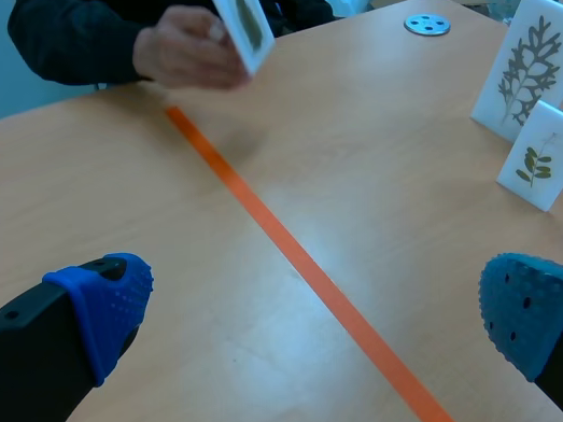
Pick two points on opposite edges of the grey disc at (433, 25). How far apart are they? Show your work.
Physical size ≈ 6.9 cm
Opposite edges: (405, 25), (449, 25)
Apparent size = 449 − 405 = 44 px
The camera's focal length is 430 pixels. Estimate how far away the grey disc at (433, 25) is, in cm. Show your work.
Distance from the camera = focal length × physical size / apparent size = 430 × 6.9 / 44 = 67.4 cm
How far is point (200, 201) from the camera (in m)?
0.434
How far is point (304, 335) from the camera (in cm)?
34.5
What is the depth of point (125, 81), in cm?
51.6
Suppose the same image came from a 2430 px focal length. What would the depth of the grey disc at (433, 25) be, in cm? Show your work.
Distance from the camera = focal length × physical size / apparent size = 2430 × 6.9 / 44 = 381.1 cm
